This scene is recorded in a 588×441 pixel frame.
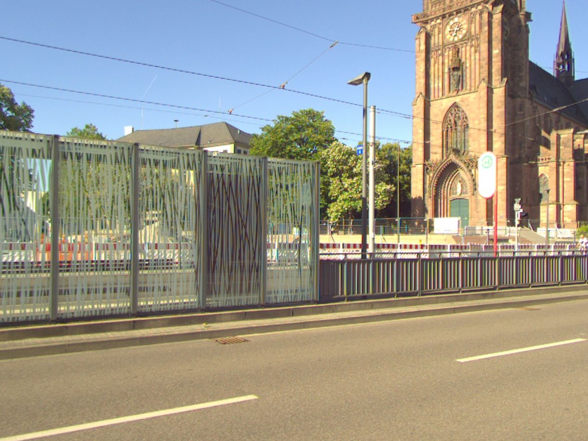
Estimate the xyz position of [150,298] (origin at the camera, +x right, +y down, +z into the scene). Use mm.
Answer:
(-2691, 1408, 9084)

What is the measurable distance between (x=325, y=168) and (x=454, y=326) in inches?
2362

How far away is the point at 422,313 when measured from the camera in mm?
10195

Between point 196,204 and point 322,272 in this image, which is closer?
point 196,204

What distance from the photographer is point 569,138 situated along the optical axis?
72910 millimetres

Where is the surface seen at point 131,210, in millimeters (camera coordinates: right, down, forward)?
(-2585, -148, 7718)

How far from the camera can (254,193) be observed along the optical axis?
9.06 meters

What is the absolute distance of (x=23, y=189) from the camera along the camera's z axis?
22.4ft

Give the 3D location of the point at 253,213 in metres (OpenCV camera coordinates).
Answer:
(-0.75, -0.12, 9.16)

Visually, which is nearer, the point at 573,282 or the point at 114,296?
the point at 114,296

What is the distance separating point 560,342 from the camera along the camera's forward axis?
7.51 m

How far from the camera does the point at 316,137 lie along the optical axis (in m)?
69.2

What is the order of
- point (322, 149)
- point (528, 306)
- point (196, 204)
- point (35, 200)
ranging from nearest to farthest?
point (35, 200)
point (196, 204)
point (528, 306)
point (322, 149)

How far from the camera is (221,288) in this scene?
8662 millimetres

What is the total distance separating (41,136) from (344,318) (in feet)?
19.6

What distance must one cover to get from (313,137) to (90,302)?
61.3 metres

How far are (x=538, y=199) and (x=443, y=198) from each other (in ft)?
42.9

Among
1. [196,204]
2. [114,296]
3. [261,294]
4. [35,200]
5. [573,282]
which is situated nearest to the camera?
[35,200]

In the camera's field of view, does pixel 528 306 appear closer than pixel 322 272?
No

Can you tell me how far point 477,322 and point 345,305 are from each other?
2.42 meters

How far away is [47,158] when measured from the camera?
6.93m

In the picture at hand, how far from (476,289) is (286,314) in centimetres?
564

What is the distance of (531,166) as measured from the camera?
75.1 metres
